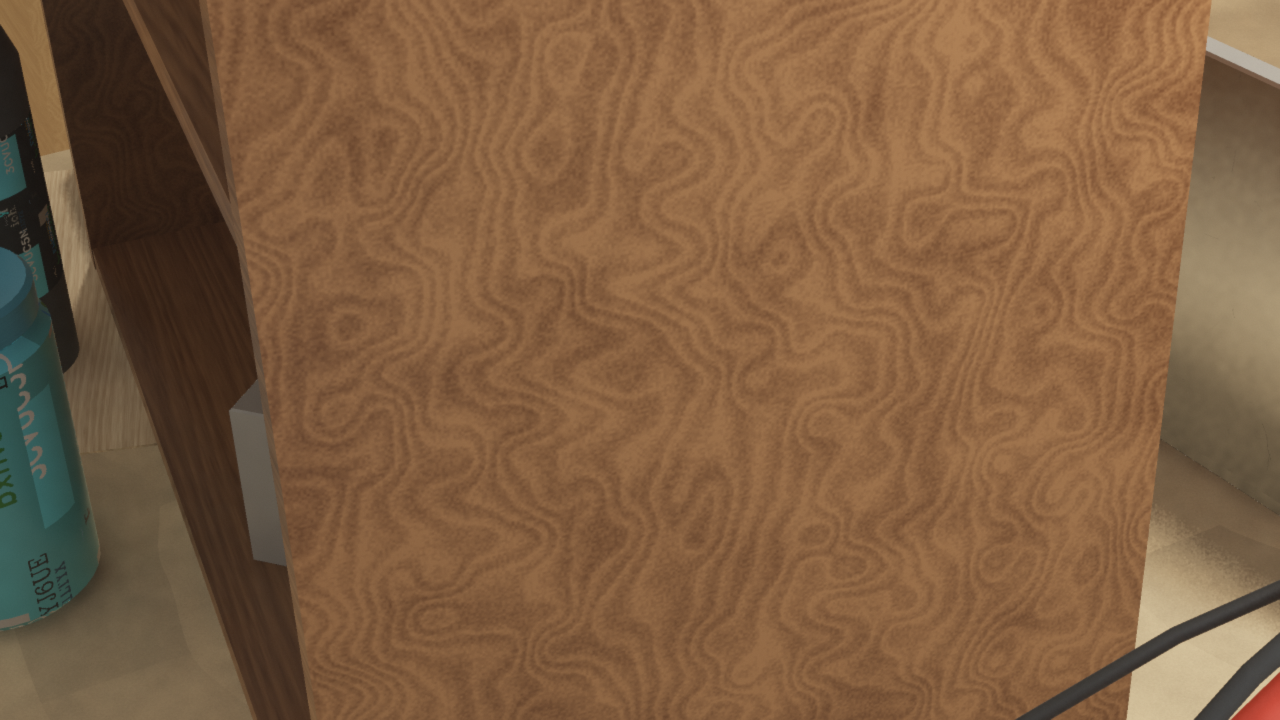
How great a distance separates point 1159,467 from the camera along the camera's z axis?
2.781ft

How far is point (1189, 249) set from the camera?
77.1 cm

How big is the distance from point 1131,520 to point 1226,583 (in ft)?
0.597

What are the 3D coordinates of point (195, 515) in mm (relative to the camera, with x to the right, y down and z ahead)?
(-168, 59, 823)

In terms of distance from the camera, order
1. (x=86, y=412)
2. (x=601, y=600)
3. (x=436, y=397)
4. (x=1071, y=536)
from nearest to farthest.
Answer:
(x=436, y=397) < (x=601, y=600) < (x=1071, y=536) < (x=86, y=412)

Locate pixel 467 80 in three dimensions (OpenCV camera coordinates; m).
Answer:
(-0.038, -0.061, 0.475)

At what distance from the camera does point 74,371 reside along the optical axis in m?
0.929

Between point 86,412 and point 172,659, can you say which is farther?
point 86,412

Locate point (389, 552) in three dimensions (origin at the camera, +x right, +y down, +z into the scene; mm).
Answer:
(-61, 47, 533)

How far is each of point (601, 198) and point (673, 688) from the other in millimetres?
155

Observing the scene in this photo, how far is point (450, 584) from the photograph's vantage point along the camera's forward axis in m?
0.545

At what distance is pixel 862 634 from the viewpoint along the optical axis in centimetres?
60.8

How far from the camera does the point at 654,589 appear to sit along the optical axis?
0.571 m

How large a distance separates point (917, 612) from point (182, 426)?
37.2cm

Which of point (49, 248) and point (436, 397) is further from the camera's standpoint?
point (49, 248)

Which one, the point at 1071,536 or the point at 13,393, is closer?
the point at 1071,536

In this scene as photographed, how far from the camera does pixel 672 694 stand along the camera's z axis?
59.2cm

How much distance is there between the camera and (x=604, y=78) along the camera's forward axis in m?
0.487

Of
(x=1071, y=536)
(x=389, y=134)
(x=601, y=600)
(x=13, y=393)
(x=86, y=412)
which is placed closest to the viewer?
(x=389, y=134)

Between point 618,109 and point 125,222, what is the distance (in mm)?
552

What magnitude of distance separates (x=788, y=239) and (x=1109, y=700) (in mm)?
215

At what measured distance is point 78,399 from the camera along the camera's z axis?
0.911 meters

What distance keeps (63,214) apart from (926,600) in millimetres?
579
